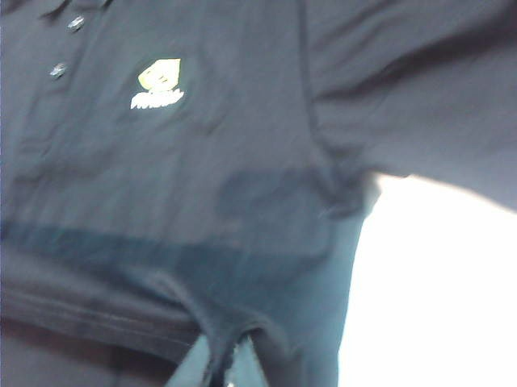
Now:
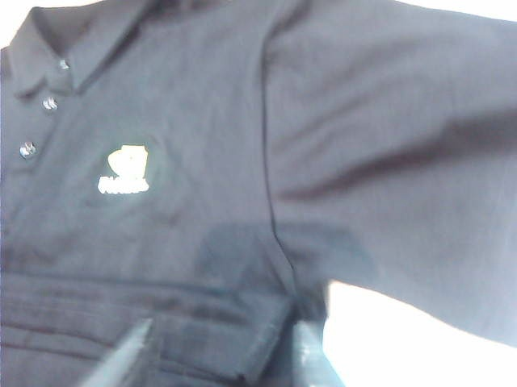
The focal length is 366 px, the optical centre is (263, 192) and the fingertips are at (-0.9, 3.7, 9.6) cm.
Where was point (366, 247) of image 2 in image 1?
[416, 140]
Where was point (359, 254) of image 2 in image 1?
[408, 147]
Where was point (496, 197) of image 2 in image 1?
out of view
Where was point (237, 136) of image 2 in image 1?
[273, 41]
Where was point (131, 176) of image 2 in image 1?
[164, 89]
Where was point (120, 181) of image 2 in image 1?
[154, 96]
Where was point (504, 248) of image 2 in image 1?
out of view
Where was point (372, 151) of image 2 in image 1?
[425, 39]
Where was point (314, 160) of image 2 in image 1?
[359, 57]
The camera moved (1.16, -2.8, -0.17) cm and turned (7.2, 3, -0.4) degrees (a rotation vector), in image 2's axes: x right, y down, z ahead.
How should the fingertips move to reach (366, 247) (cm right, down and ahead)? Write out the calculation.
Same point in image 1: (416, 140)
Lens distortion: small
Without the rotation = (416, 140) rotated by (-7.2, -3, 0.4) degrees = (393, 188)
Disparity in y = 188 - 247 = -59 px
Pixels from centre = 188 - 192 = -4 px
Depth = (focal length * move down - pixels from centre * move ahead) / disparity = (366 * (-2.8) - (-4) * (-0.17)) / (-59) = (-1024.8 - 0.68) / (-59) = -1025.48 / (-59) = 17.4 cm
Right of the camera = (x - centre x) * depth / focal length = (366 - 263) * 17.4 / 366 = 4.9 cm
Down from the camera = (y - centre y) * depth / focal length = (247 - 192) * 17.4 / 366 = 2.6 cm
Offset = (right, down, depth) - fingertips = (4.9, 2.6, 17.4) - (-0.9, 3.7, 9.6) = (5.8, -1.1, 7.8) cm
Between the fingers? no
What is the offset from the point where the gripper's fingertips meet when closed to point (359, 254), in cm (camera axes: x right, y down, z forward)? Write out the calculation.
Same point in image 1: (408, 147)
Lens distortion: small
Without the rotation = (408, 147) rotated by (-7.2, -3, 0.4) degrees = (385, 195)
Disparity in y = 195 - 254 = -59 px
Pixels from centre = 195 - 192 = 3 px
Depth = (focal length * move down - pixels from centre * move ahead) / disparity = (366 * (-2.8) - 3 * (-0.17)) / (-59) = (-1024.8 - (-0.51)) / (-59) = -1024.29 / (-59) = 17.4 cm
Right of the camera = (x - centre x) * depth / focal length = (359 - 263) * 17.4 / 366 = 4.6 cm
Down from the camera = (y - centre y) * depth / focal length = (254 - 192) * 17.4 / 366 = 2.9 cm
Offset = (right, down, depth) - fingertips = (4.6, 2.9, 17.4) - (-0.9, 3.7, 9.6) = (5.5, -0.8, 7.8) cm
Between the fingers? no
